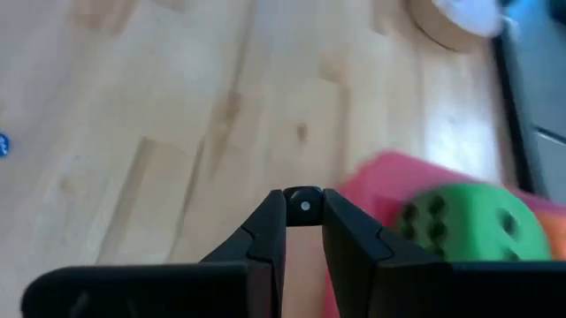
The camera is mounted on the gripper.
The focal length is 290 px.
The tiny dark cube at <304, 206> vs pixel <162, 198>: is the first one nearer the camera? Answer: yes
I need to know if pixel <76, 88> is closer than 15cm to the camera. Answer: no
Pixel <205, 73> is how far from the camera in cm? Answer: 25.4cm
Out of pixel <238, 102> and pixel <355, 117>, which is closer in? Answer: pixel <238, 102>
